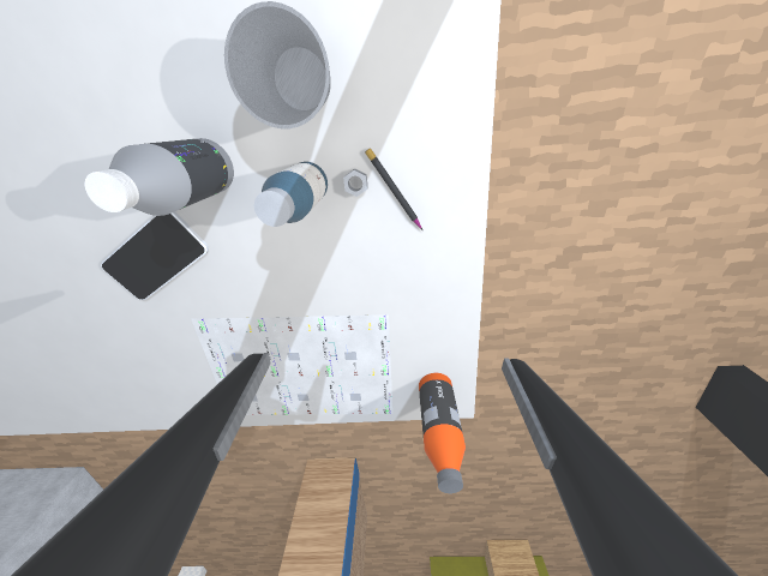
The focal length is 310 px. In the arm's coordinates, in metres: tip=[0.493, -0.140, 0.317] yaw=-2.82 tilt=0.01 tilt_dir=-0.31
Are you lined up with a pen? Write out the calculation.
Pen: at (393, 186)
Where the gripper would land: (391, 188)
Error right in the image ≈ 0.002 m
Error up in the image ≈ 0.003 m
Image right, in the arm's axes = (cos(yaw), sin(yaw)) = (cos(-2.82), sin(-2.82)) = (-0.949, -0.316)
Image up, in the arm's axes = (-sin(yaw), cos(yaw)) = (0.316, -0.949)
Move = error right * image right + error up * image up = 0.002 * (-0.949, -0.316) + 0.003 * (0.316, -0.949) = (-0.001, -0.003) m
Goal = tip + move = (0.493, -0.140) + (-0.001, -0.003) = (0.492, -0.143) m
Distance to move = sqrt((-0.001)^2 + (-0.003)^2) = 0.003 m
Lined up (within 0.02 m)? 0.003 < 0.02, so yes
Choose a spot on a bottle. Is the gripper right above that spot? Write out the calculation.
Bottle: at (291, 193)
Where the gripper would land: (391, 188)
Error right in the image ≈ -0.087 m
Error up in the image ≈ 0.013 m
Image right, in the arm's axes = (cos(yaw), sin(yaw)) = (cos(-2.82), sin(-2.82)) = (-0.949, -0.316)
Image up, in the arm's axes = (-sin(yaw), cos(yaw)) = (0.316, -0.949)
Move = error right * image right + error up * image up = -0.087 * (-0.949, -0.316) + 0.013 * (0.316, -0.949) = (0.087, 0.015) m
Goal = tip + move = (0.493, -0.140) + (0.087, 0.015) = (0.580, -0.125) m
Distance to move = sqrt(0.087^2 + 0.015^2) = 0.088 m
Lined up (within 0.02 m)? 0.088 >= 0.02, so no
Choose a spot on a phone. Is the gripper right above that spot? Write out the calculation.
Phone: at (155, 255)
Where the gripper would land: (391, 188)
Error right in the image ≈ -0.309 m
Error up in the image ≈ -0.090 m
Image right, in the arm's axes = (cos(yaw), sin(yaw)) = (cos(-2.82), sin(-2.82)) = (-0.949, -0.316)
Image up, in the arm's axes = (-sin(yaw), cos(yaw)) = (0.316, -0.949)
Move = error right * image right + error up * image up = -0.309 * (-0.949, -0.316) + (-0.090) * (0.316, -0.949) = (0.265, 0.183) m
Goal = tip + move = (0.493, -0.140) + (0.265, 0.183) = (0.758, 0.043) m
Distance to move = sqrt(0.265^2 + 0.183^2) = 0.322 m
Lined up (within 0.02 m)? 0.322 >= 0.02, so no
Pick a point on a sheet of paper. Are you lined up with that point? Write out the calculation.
Sheet of paper: at (307, 361)
Where the gripper would land: (391, 188)
Error right in the image ≈ -0.129 m
Error up in the image ≈ -0.273 m
Image right, in the arm's axes = (cos(yaw), sin(yaw)) = (cos(-2.82), sin(-2.82)) = (-0.949, -0.316)
Image up, in the arm's axes = (-sin(yaw), cos(yaw)) = (0.316, -0.949)
Move = error right * image right + error up * image up = -0.129 * (-0.949, -0.316) + (-0.273) * (0.316, -0.949) = (0.036, 0.300) m
Goal = tip + move = (0.493, -0.140) + (0.036, 0.300) = (0.529, 0.160) m
Distance to move = sqrt(0.036^2 + 0.300^2) = 0.302 m
Lined up (within 0.02 m)? 0.302 >= 0.02, so no
